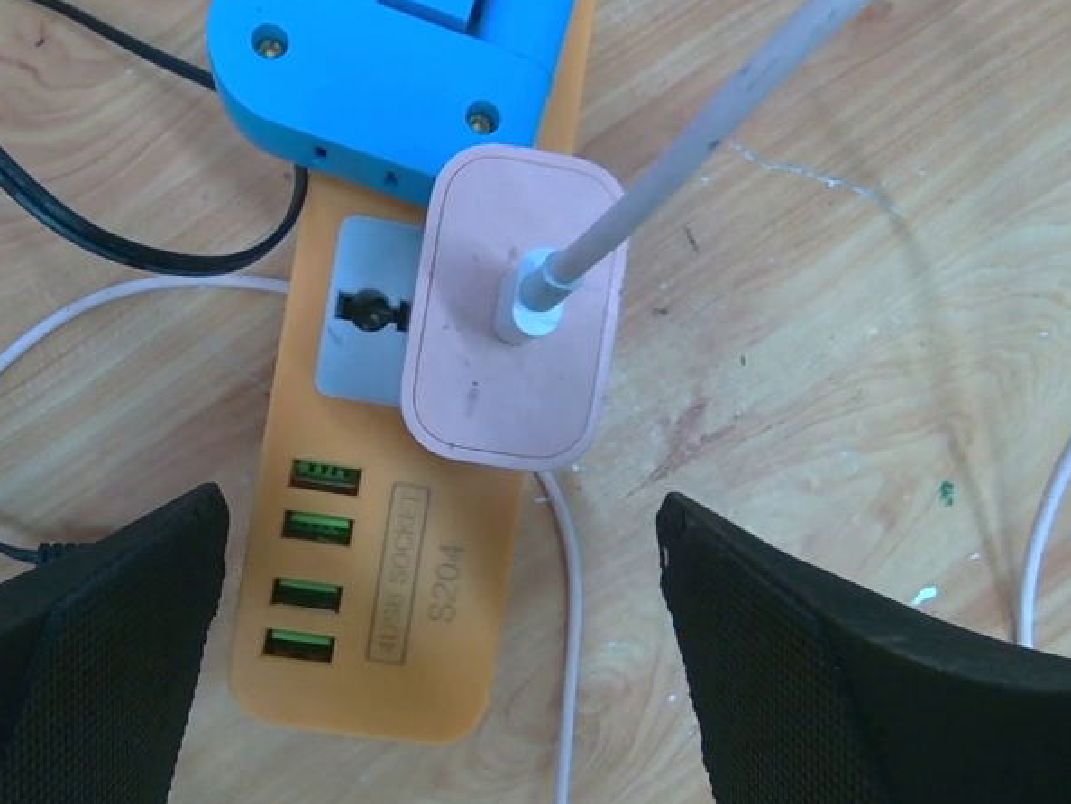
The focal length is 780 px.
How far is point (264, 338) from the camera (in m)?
0.176
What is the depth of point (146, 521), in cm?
12.1
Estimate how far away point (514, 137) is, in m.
0.128
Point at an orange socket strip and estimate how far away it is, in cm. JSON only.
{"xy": [372, 603], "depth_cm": 14.3}
